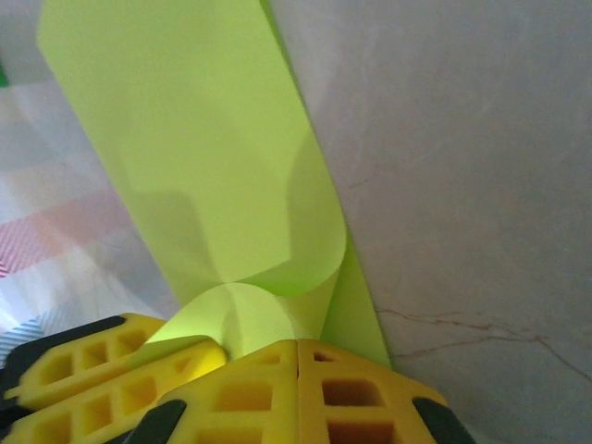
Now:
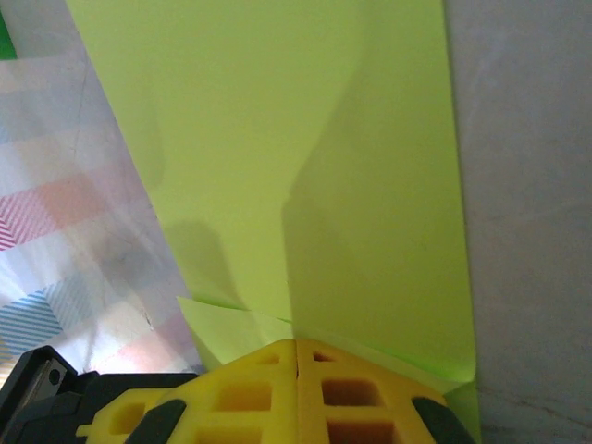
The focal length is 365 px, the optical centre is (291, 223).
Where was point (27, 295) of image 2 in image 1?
[20, 324]
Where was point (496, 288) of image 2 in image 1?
[403, 225]
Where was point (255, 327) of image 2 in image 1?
[233, 305]
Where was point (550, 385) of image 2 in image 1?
[452, 299]
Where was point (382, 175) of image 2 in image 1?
[312, 145]
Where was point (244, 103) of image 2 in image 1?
[205, 101]
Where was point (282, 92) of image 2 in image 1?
[232, 88]
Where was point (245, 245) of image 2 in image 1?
[217, 227]
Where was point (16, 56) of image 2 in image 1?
[7, 84]
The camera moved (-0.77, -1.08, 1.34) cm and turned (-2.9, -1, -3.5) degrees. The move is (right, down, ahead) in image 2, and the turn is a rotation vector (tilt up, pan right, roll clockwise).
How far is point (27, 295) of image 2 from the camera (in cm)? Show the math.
Same point in image 1: (20, 324)
Lens distortion: small
Corrected for the turn = (20, 324) rotated by (2.9, 1, 3.5) degrees = (28, 287)
Disparity in y = 287 - 295 = -8 px, too small to triangulate
Estimated depth: about 63.2 cm
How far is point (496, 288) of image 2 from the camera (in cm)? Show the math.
Same point in image 1: (403, 225)
Lens distortion: small
Corrected for the turn = (403, 225) rotated by (2.9, 1, 3.5) degrees = (410, 214)
Disparity in x = 410 - 496 = -86 px
Pixels from centre = 410 - 291 = 119 px
Depth = (focal length * move right - pixels from centre * move ahead) / disparity = (365 * (-0.77) - 119 * 1.34) / (-86) = (-281.05 - 159.46) / (-86) = -440.51 / (-86) = 5.1 cm
